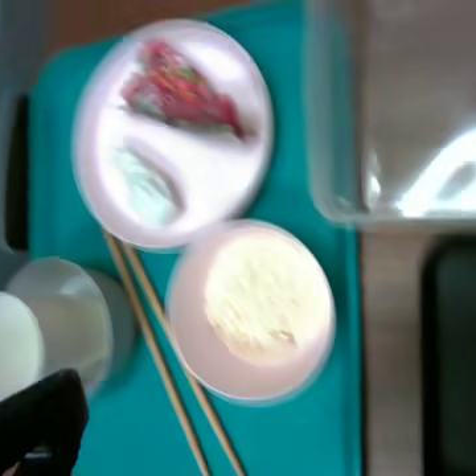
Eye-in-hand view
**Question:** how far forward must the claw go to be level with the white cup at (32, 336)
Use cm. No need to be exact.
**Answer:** approx. 17 centimeters

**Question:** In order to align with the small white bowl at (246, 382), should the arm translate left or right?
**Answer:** left

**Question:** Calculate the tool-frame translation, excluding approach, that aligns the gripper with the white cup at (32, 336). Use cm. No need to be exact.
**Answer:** 18 centimeters left and 12 centimeters down

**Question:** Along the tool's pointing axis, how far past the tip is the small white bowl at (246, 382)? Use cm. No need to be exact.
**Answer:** approx. 16 centimeters

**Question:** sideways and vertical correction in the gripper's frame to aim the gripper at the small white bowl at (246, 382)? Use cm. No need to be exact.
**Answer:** 3 centimeters left and 15 centimeters down

